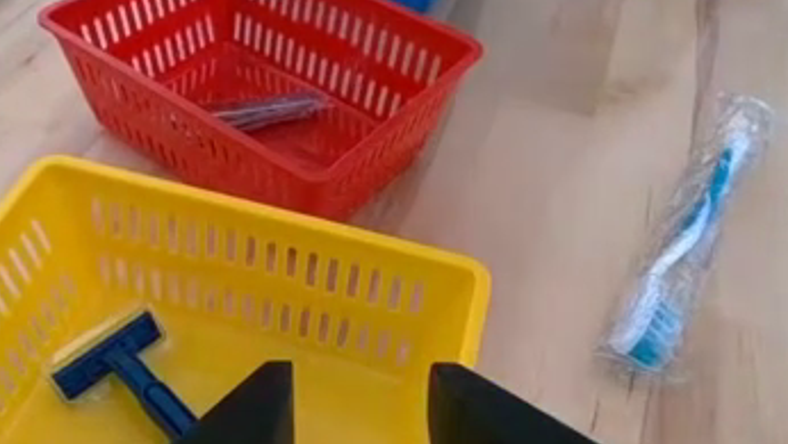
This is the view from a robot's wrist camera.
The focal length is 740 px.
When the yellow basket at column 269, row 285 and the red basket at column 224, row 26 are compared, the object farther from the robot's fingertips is the red basket.
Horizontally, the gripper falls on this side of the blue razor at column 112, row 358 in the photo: right
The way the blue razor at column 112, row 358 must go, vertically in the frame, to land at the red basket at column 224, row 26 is up.
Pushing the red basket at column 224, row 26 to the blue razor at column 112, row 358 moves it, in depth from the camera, closer
